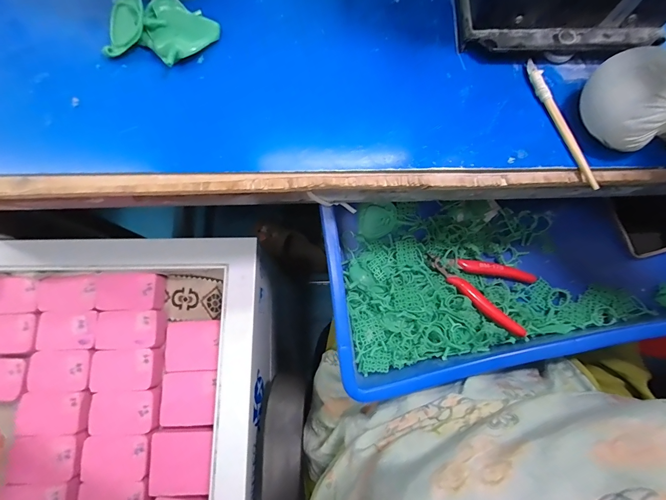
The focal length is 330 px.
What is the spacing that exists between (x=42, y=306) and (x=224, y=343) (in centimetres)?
23.8

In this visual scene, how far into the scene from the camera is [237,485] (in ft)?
1.13

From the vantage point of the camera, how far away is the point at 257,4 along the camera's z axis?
291 mm

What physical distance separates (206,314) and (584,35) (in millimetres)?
475

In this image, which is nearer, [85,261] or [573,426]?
[573,426]

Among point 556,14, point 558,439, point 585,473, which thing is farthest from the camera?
point 556,14

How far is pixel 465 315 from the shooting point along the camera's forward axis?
341mm

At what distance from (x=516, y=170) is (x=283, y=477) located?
37.6cm

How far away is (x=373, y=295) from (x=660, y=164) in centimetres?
25.6

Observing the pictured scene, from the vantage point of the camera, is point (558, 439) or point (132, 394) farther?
point (132, 394)

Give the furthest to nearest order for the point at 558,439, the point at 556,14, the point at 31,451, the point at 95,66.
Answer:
the point at 31,451 > the point at 95,66 > the point at 556,14 > the point at 558,439

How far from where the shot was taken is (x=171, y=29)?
0.883 ft

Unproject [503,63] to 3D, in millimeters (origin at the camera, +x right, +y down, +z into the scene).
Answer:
(140, -152, 268)

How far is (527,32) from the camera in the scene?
0.26m

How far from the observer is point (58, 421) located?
37.2cm

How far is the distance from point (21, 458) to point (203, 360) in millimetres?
218

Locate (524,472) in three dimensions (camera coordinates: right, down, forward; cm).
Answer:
(11.1, 12.9, 19.0)

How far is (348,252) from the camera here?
0.38 metres

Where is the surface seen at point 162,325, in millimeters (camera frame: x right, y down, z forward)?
(-219, 96, 420)

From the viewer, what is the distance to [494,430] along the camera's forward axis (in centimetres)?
22.4

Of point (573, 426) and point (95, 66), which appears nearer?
point (573, 426)

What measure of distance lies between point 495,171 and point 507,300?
0.17m

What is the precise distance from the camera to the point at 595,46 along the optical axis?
258 millimetres
